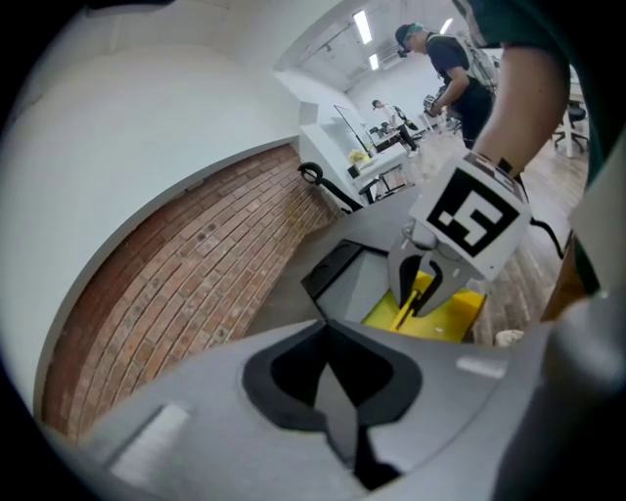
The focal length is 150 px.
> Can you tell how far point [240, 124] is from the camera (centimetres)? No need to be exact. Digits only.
75
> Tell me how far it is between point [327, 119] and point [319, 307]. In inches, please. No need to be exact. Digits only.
98
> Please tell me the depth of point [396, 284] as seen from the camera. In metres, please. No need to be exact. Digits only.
0.19
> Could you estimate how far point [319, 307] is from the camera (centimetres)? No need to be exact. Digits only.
37
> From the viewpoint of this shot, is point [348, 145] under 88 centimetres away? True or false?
false
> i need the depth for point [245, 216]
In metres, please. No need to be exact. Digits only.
0.81
